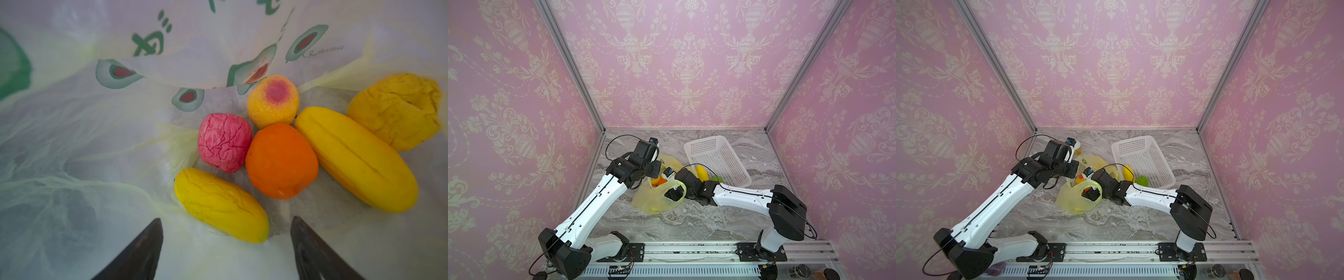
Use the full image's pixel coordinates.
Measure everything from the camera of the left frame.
Query: Where does the fruit @ 281,160 sit, left or right, with respect to the gripper? Answer in JSON.
Result: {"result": "right"}
Query: At what distance from the camera does the fruit @ 281,160 appear (centimetres)? Answer in JSON.
Result: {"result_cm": 15}
